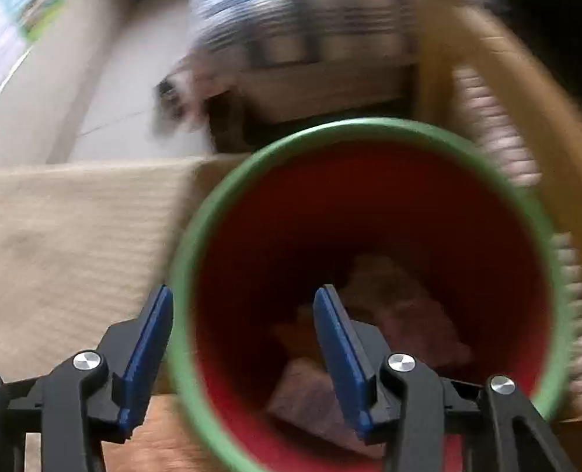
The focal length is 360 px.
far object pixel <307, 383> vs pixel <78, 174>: pixel <78, 174>
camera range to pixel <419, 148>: 24.1 cm
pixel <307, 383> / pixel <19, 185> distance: 41.3 cm
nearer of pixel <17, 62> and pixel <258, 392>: pixel <258, 392>
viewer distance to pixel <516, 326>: 21.6 cm
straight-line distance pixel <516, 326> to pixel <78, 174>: 43.2 cm
